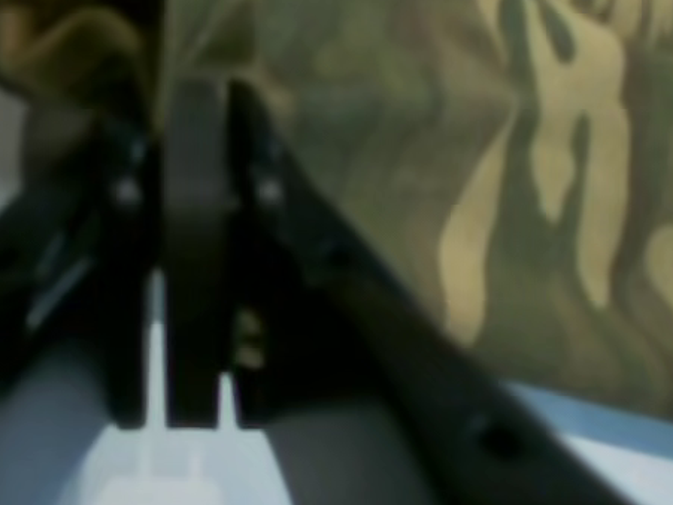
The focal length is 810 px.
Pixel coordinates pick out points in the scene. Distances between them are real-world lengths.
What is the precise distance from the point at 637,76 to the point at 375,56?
67mm

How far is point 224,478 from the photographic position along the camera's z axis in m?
0.141

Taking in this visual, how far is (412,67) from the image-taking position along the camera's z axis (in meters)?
0.154

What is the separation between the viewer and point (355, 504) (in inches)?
3.19

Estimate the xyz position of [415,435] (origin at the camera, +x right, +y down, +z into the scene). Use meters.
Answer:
(0.006, 0.014, 0.069)

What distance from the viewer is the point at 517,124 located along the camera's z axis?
16.8 centimetres

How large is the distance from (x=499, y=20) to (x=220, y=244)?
9.6 cm

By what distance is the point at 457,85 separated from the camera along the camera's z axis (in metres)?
0.160

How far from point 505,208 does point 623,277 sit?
3.3 cm

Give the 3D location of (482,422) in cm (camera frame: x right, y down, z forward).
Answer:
(1.1, 1.4, 7.1)

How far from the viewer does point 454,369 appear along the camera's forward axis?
0.076m

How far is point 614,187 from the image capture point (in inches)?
7.13

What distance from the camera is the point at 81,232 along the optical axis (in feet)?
0.282

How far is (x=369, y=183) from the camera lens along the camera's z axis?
0.149 meters

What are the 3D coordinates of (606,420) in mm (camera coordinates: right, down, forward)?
(54, 34, 185)

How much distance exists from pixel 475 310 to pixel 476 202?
2.0 centimetres
